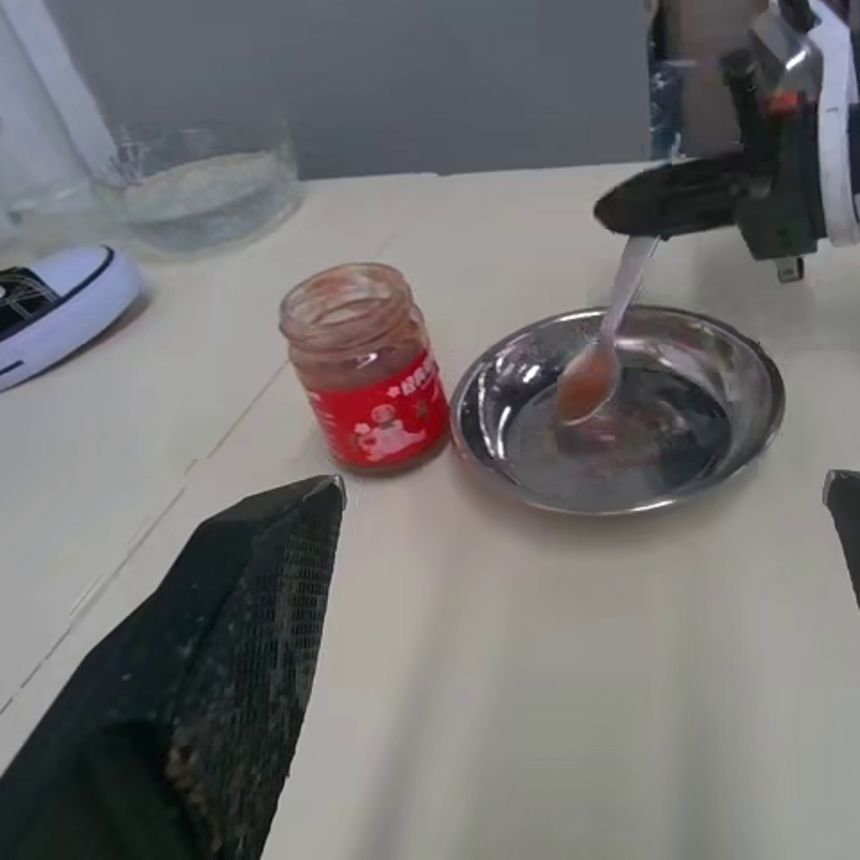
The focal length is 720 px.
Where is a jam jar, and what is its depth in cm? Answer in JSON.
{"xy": [355, 332], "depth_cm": 27.3}
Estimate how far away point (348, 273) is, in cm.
29.7
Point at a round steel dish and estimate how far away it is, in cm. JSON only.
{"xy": [694, 412], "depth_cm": 30.8}
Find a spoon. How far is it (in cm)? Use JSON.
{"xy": [590, 377], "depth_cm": 33.0}
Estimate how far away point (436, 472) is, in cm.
31.8
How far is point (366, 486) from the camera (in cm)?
31.8
